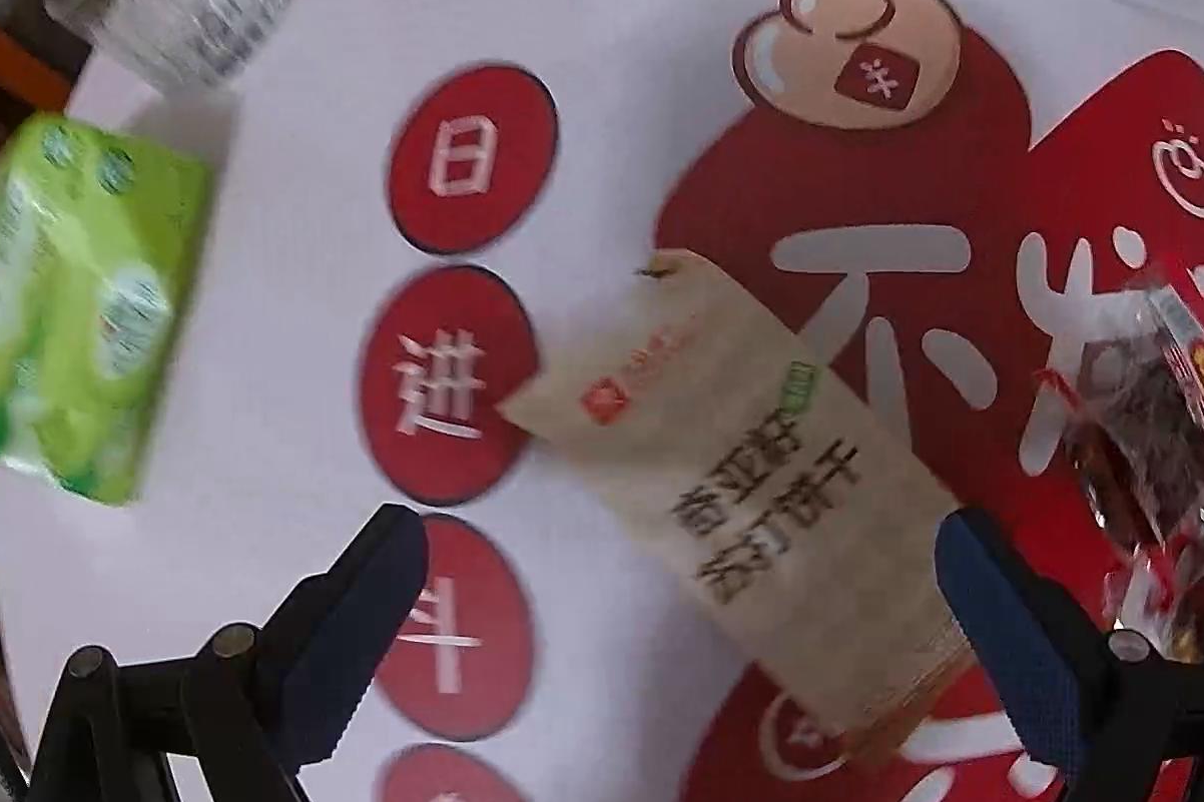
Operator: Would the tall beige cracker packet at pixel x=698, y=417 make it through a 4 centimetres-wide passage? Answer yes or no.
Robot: no
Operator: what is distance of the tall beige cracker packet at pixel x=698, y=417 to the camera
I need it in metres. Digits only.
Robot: 0.139
